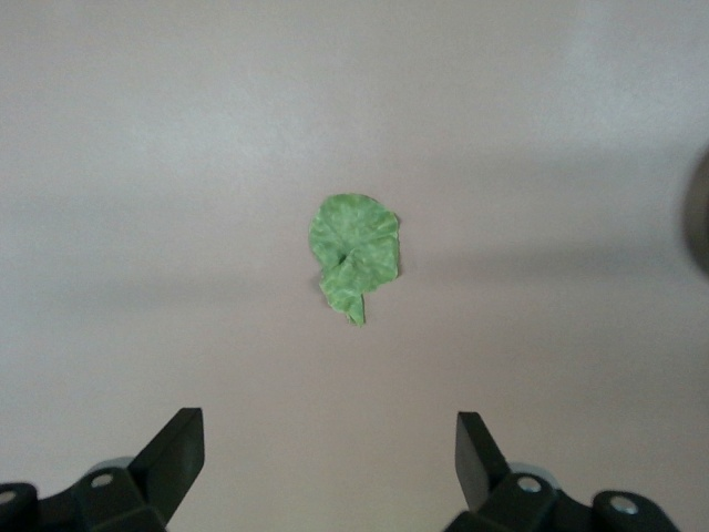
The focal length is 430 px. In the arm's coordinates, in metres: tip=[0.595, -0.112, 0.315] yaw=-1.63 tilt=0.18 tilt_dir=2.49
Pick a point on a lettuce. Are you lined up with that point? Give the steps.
Lettuce: at (355, 253)
Going straight down, the gripper lands at: (376, 260)
Offset right in the image ~ -0.024 m
Offset up in the image ~ 0.008 m
Image right, in the arm's axes = (cos(yaw), sin(yaw)) = (cos(-1.63), sin(-1.63)) = (-0.059, -0.998)
Image up, in the arm's axes = (-sin(yaw), cos(yaw)) = (0.998, -0.059)
Move = offset right * image right + offset up * image up = -0.024 * (-0.059, -0.998) + 0.008 * (0.998, -0.059) = (0.009, 0.023) m
New position = tip + move = (0.595, -0.112) + (0.009, 0.023) = (0.604, -0.089) m
Length of the move = sqrt(0.009**2 + 0.023**2) = 0.025 m
Lined up (within 0.02 m)? 0.025 >= 0.02, so no
